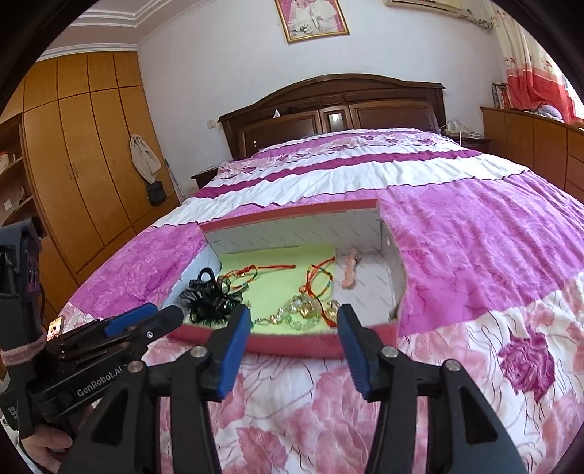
I want the depth gap: how far behind the spot at pixel [282, 304] is the spot at pixel [153, 233]?
(A) 6.4 centimeters
(B) 37.8 centimeters
(C) 21.0 centimeters
(D) 11.6 centimeters
B
I want the one farther from the camera, the spot at pixel [330, 302] or the spot at pixel [197, 205].
(A) the spot at pixel [330, 302]
(B) the spot at pixel [197, 205]
B
How far does the camera sit from the spot at pixel [274, 111]?
(A) 471.3 centimeters
(B) 278.8 centimeters
(C) 164.9 centimeters
(D) 97.5 centimeters
C
What distance separates the spot at pixel [354, 294] from the camera?
(A) 107.0 centimeters
(B) 51.1 centimeters
(C) 11.6 centimeters
(D) 24.4 centimeters
D
